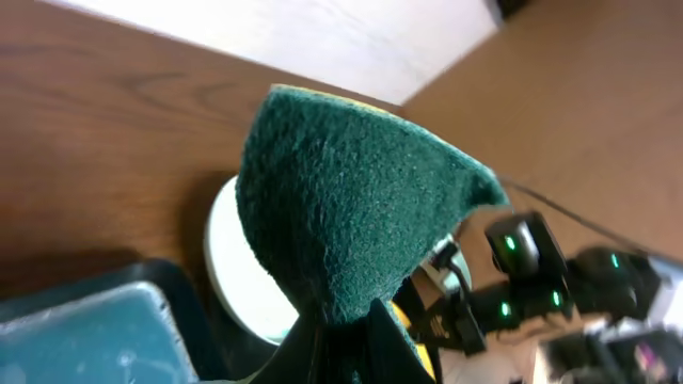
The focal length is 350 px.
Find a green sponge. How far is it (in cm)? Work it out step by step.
Location: (359, 190)
Opposite edges: (256, 256), (414, 124)
Size in the image = sqrt((414 - 256)^2 + (256 - 124)^2) = 206 px
Real size ≈ 5.4 cm
Depth = focal length * real size / size in the image = 350 * 5.4 / 206 = 9.2 cm
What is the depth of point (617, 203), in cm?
83.0
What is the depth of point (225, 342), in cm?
30.2
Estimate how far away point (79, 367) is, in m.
0.22
